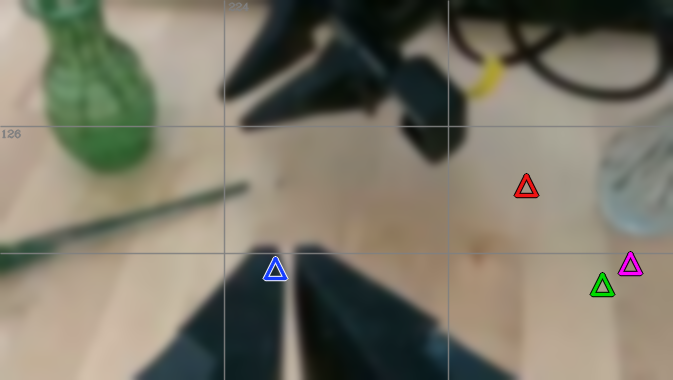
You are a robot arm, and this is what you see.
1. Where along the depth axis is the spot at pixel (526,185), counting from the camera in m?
0.453 metres
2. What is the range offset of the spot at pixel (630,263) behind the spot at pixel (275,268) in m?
0.323 metres
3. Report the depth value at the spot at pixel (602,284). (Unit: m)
0.411 metres
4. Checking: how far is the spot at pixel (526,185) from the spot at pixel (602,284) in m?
0.077 metres
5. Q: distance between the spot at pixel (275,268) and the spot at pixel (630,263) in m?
0.369 metres
